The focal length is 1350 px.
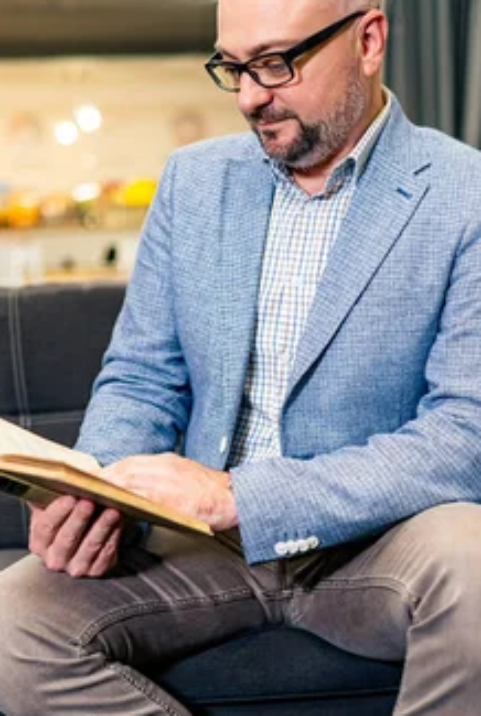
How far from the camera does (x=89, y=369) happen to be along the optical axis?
2179mm

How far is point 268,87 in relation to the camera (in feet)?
5.21

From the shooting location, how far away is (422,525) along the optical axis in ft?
4.70

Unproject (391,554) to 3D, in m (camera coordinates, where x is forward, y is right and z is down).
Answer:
(1.44, 0.16, 0.21)

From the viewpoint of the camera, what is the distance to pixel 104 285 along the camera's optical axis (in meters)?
2.21

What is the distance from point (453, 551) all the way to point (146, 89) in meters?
12.2

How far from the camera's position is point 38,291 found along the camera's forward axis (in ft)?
7.22

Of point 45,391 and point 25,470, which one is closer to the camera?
point 25,470

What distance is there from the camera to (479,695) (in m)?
1.33

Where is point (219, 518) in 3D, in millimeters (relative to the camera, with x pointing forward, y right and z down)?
(1452, -23, 174)

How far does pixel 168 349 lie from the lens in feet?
5.78

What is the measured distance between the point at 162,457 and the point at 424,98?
4.07 meters

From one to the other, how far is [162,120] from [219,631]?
39.6 feet

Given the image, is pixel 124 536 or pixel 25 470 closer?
pixel 25 470

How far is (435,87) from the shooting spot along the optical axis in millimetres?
5336

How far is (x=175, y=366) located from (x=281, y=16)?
0.46 m

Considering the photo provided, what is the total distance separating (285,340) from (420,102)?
3.85 m

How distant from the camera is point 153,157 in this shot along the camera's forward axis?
13.4m

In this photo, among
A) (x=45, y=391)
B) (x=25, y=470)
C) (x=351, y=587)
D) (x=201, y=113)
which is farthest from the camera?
(x=201, y=113)

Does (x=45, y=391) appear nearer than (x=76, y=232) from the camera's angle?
Yes

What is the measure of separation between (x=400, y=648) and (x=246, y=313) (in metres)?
0.44

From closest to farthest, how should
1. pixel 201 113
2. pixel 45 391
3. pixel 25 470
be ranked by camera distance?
pixel 25 470 < pixel 45 391 < pixel 201 113

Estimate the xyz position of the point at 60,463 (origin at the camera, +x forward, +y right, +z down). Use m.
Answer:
(1.27, -0.17, 0.10)
